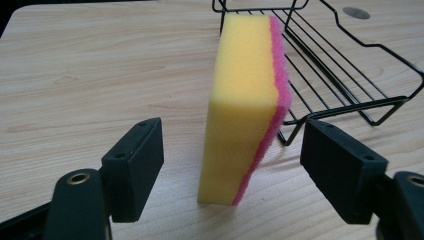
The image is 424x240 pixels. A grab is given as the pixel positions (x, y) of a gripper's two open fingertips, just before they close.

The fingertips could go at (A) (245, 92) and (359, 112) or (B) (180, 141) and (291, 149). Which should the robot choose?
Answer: B

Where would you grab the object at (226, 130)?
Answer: [[205, 52], [291, 159]]

